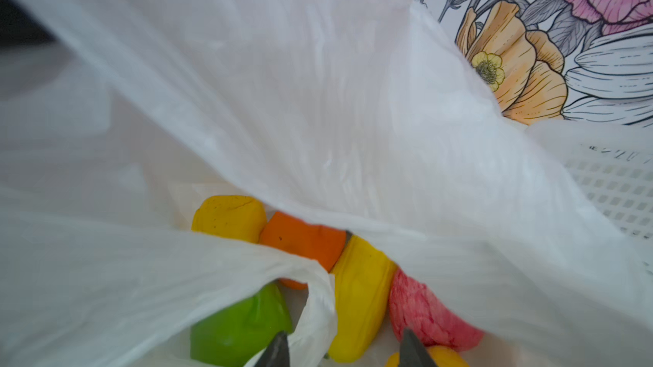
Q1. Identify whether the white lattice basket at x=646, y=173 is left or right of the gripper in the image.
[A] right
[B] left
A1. [A]

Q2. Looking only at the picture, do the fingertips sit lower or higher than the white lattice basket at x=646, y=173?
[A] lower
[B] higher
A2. [A]

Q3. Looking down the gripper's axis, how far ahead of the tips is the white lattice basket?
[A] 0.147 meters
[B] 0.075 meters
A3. [A]

